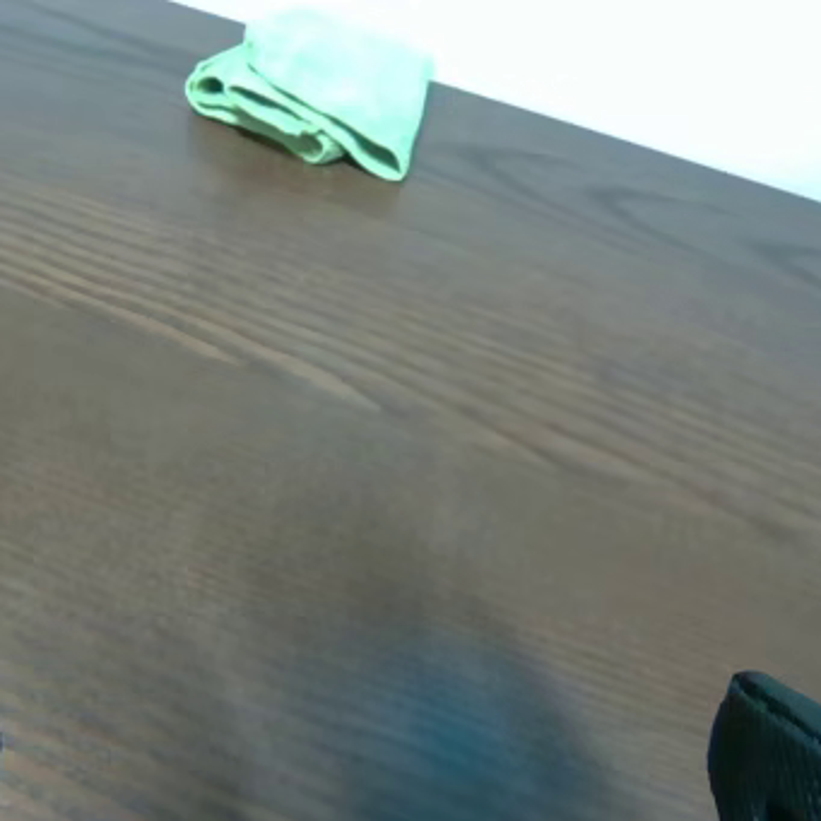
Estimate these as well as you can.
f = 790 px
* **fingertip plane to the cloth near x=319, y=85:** 16.1 inches
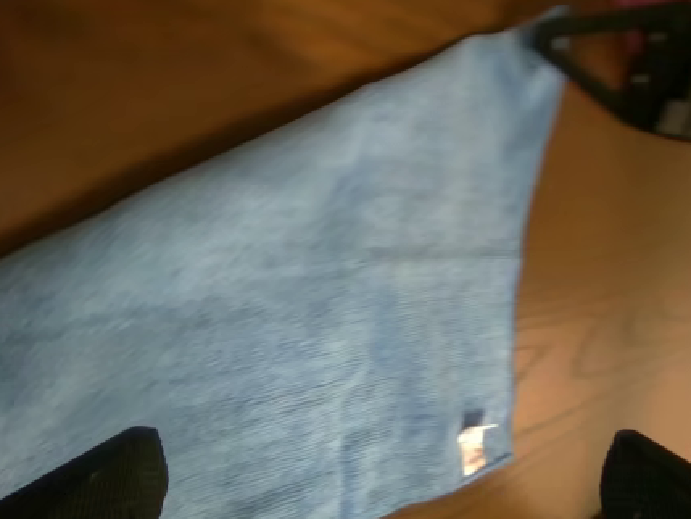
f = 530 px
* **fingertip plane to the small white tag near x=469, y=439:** 7.4 inches
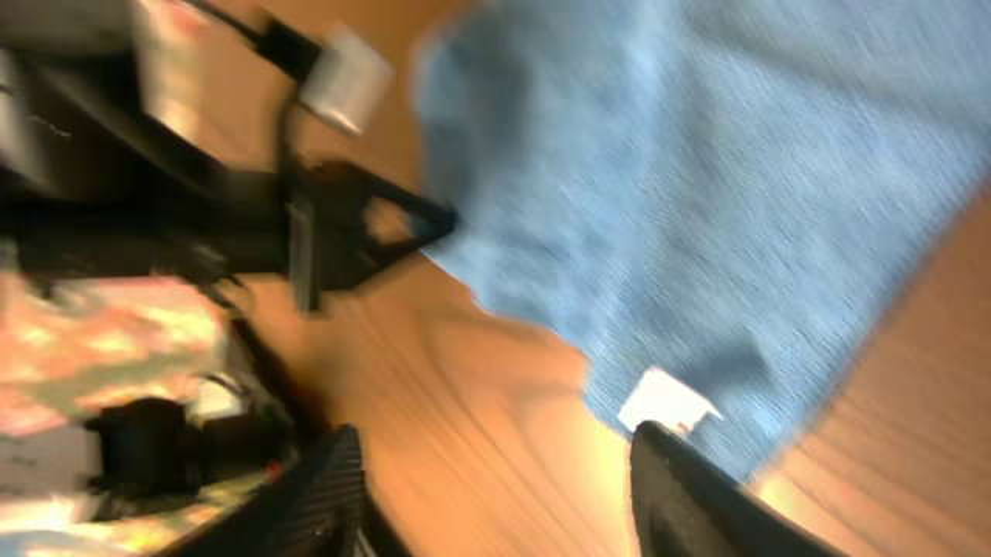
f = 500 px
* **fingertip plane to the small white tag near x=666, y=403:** 3.9 inches
